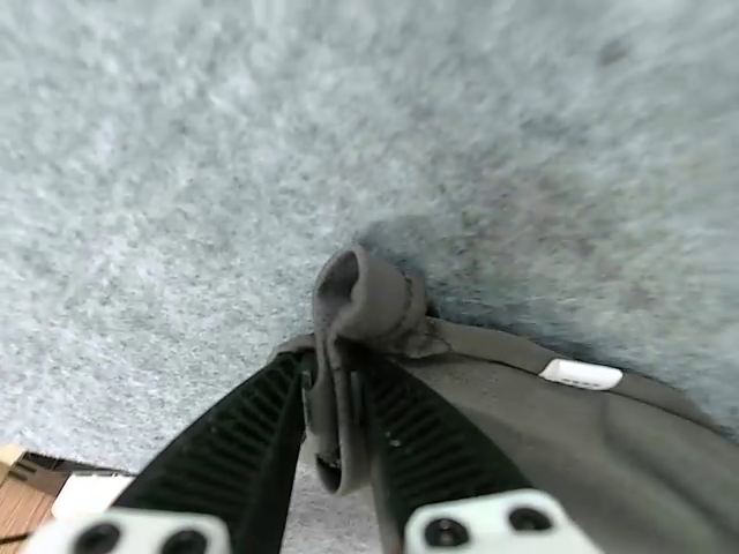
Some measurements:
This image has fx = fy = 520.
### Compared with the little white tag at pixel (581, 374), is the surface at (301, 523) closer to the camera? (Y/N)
N.

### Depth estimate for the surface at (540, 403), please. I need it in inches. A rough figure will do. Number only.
5

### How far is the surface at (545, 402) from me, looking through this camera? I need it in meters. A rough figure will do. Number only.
0.13

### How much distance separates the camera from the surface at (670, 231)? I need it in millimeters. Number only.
106

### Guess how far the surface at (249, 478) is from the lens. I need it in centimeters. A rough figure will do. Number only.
9

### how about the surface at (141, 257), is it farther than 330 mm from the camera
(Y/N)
N.

